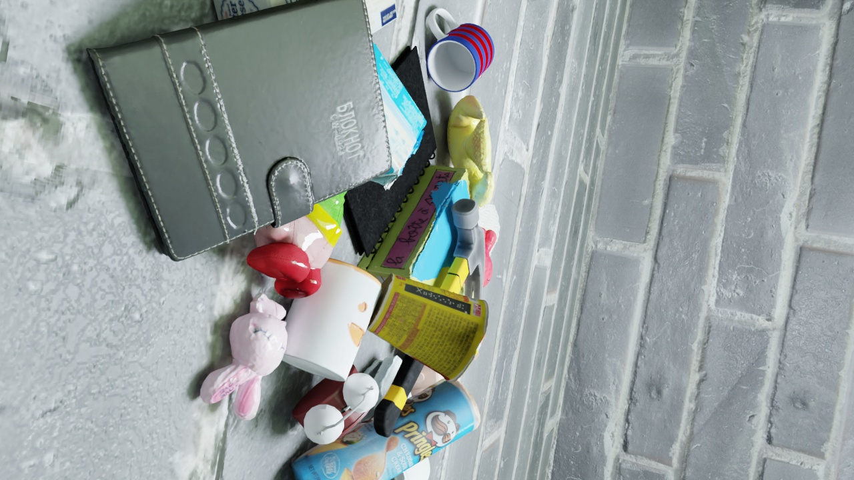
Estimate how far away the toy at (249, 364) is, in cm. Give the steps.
Edge pixels: (266, 294), (213, 403)
True size ≈ 11.0 cm
Size in pixels = √((266 - 213)² + (403 - 294)²) = 121 px
Focal length ≈ 610 px
Distance = focal length · true size / size in pixels = 610 · 11.0 / 121 = 55.5 cm
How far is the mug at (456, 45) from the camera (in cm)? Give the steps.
Edge pixels: (445, 9), (445, 90)
True size ≈ 11.4 cm
Size in pixels = 90 - 9 = 81 px
Distance = focal length · true size / size in pixels = 610 · 11.4 / 81 = 85.9 cm
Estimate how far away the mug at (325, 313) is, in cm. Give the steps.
Edge pixels: (350, 264), (308, 372)
True size ≈ 12.0 cm
Size in pixels = √((350 - 308)² + (372 - 264)²) = 116 px
Distance = focal length · true size / size in pixels = 610 · 12.0 / 116 = 63.1 cm
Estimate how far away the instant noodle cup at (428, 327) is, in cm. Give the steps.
Edge pixels: (376, 307), (480, 344)
True size ≈ 12.2 cm
Size in pixels = √((480 - 376)² + (344 - 307)²) = 110 px
Distance = focal length · true size / size in pixels = 610 · 12.2 / 110 = 67.7 cm
